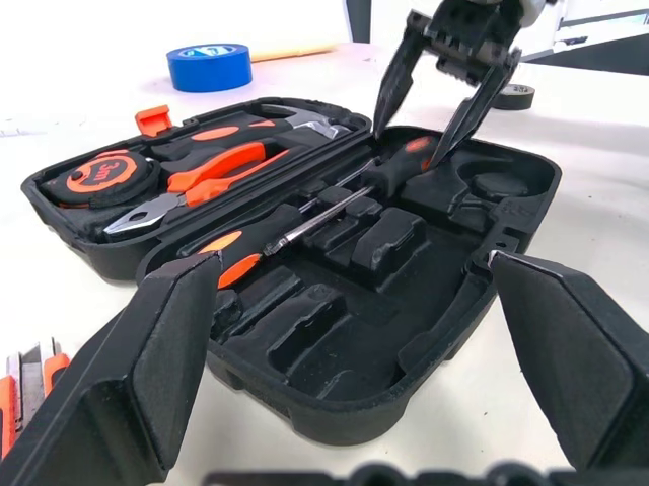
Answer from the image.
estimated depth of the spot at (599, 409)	6cm
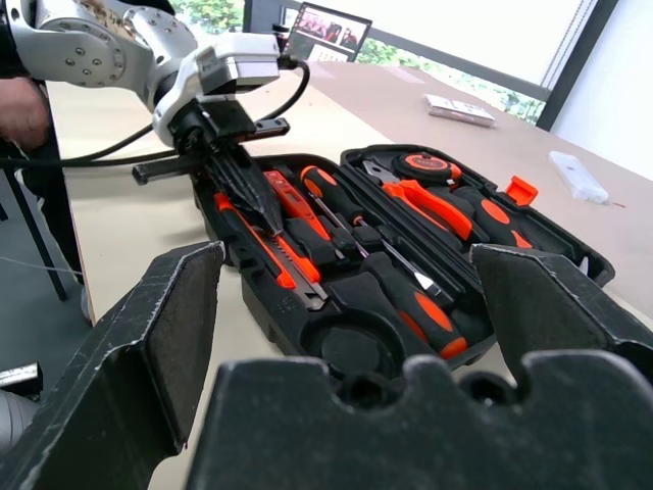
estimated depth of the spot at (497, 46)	87cm
